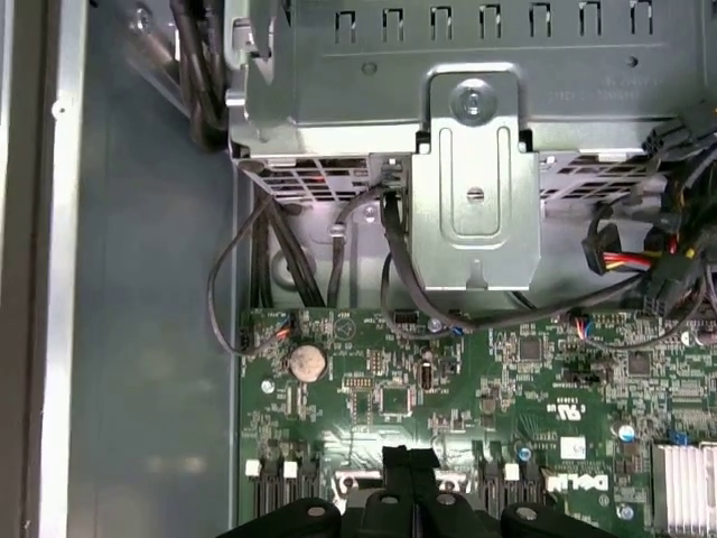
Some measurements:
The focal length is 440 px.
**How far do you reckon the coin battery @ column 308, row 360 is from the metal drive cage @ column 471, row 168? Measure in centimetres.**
About 13.6 cm.

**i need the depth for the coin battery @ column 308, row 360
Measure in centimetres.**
About 24.5 cm.

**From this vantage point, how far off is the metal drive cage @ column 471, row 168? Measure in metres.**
About 0.168 m.

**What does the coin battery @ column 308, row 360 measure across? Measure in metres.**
About 0.021 m.

